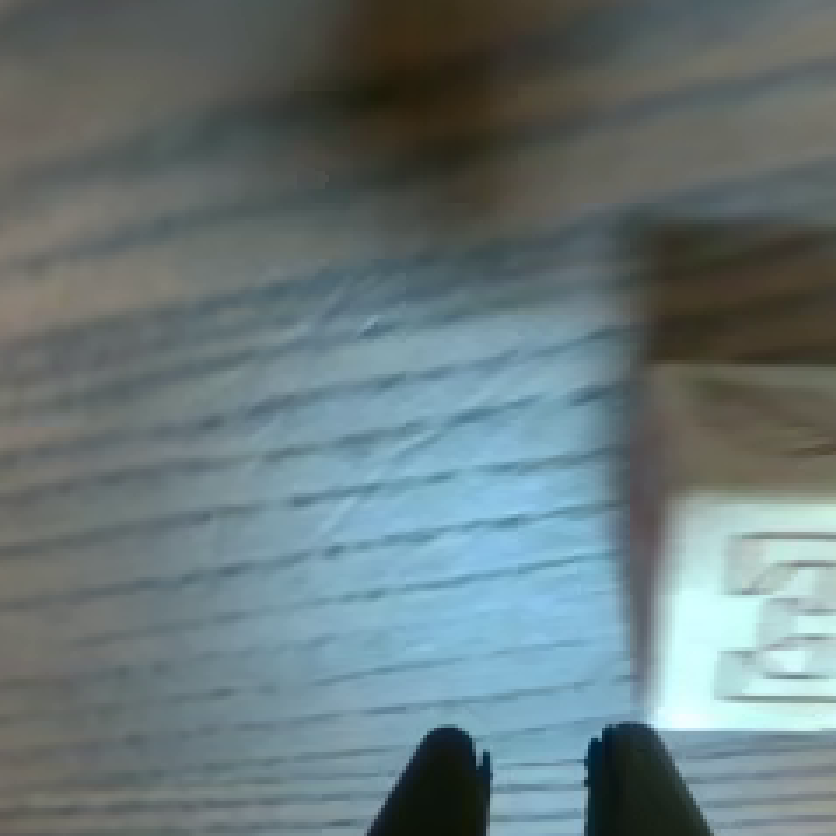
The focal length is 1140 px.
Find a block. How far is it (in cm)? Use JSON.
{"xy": [809, 491], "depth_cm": 10.8}
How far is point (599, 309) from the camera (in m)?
0.130
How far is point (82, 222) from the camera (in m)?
0.124
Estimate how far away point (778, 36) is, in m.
0.117
